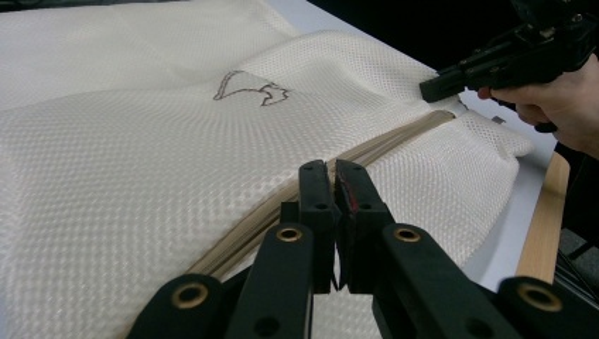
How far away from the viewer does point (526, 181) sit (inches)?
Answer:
14.2 in
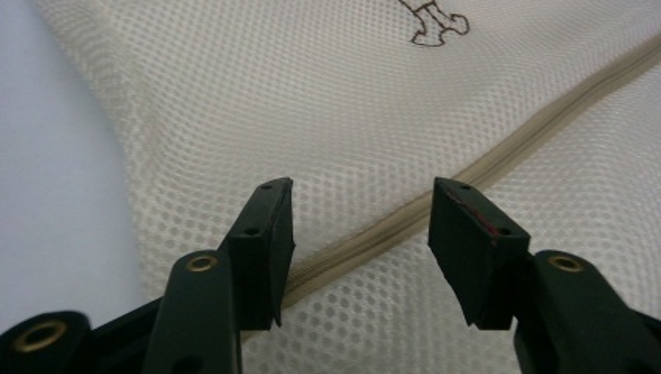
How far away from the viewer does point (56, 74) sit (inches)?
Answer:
6.9 in
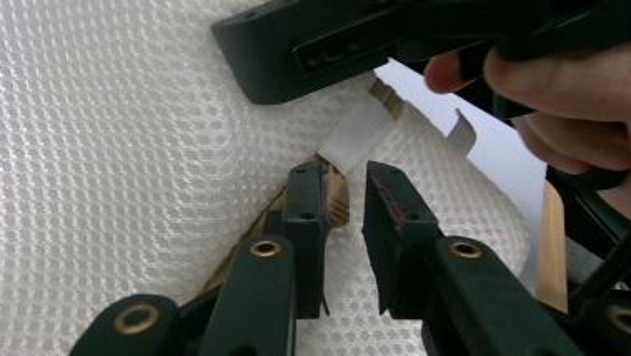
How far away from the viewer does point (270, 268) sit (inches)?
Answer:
2.5 in
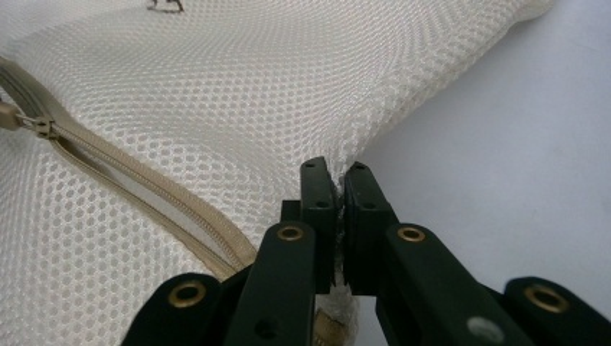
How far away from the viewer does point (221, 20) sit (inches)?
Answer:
7.5 in
